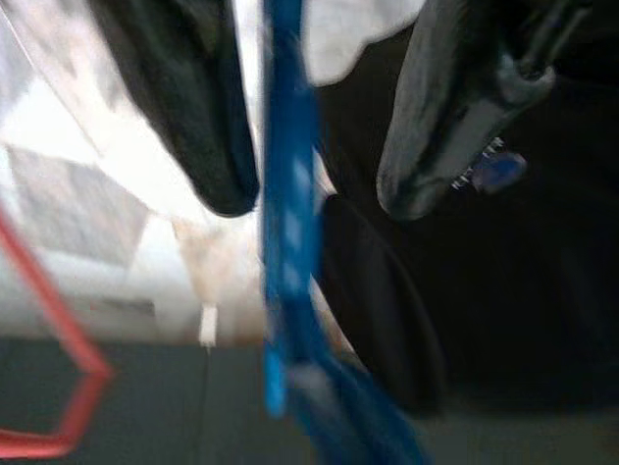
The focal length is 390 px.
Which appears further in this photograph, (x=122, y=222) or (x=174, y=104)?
(x=122, y=222)

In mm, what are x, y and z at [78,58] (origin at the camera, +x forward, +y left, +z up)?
(726, 429, 324)

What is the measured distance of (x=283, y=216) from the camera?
0.087 metres

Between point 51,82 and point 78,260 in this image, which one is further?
point 78,260

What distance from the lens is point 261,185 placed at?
91 millimetres

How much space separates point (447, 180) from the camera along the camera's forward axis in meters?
0.079

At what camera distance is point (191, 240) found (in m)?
0.983

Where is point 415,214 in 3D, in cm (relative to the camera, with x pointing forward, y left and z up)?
(9.4, -2.5, 0.4)

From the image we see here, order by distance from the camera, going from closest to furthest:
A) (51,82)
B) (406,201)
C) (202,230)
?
(406,201), (51,82), (202,230)

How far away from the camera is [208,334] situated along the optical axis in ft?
3.358

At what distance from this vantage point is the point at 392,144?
0.295 ft

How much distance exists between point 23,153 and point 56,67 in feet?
0.691

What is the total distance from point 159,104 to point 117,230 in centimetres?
98.2

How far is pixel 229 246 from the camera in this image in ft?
3.306

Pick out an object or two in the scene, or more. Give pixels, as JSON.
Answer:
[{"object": "blue hanger", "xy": [288, 202]}]

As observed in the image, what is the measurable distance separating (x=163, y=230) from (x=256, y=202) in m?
0.923

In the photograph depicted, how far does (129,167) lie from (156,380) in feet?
1.526

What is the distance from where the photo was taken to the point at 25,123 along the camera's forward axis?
30.91 inches
